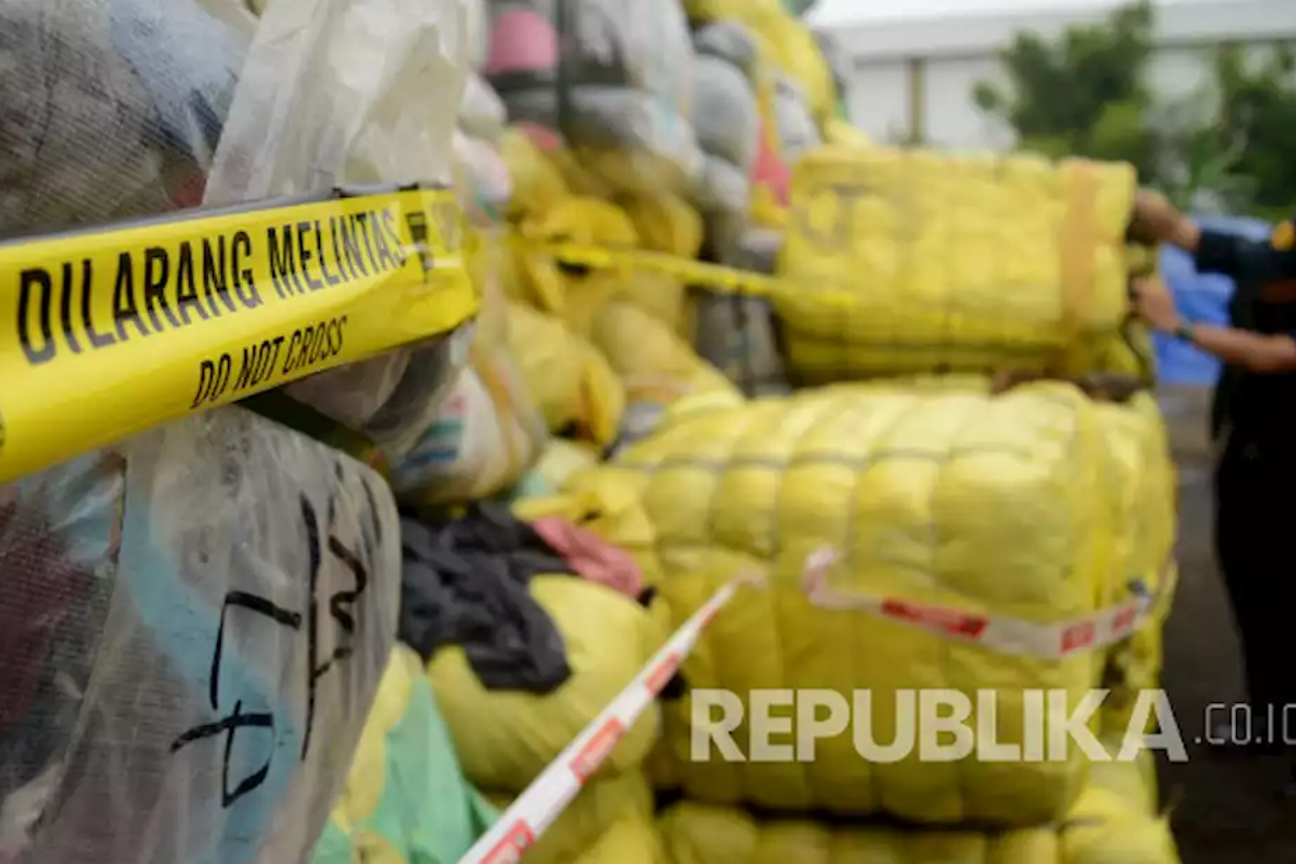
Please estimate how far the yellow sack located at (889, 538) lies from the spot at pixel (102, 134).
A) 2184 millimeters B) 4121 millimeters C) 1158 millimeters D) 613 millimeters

A) 2184 millimeters

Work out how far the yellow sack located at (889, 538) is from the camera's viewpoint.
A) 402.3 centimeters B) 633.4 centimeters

A) 402.3 centimeters

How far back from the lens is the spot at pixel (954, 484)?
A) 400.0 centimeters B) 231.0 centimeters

A) 400.0 centimeters

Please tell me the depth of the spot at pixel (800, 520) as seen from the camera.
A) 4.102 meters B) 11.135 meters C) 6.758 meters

A) 4.102 meters

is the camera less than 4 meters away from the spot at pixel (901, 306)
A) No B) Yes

A) No

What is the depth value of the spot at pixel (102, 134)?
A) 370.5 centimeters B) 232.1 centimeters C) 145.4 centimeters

B) 232.1 centimeters

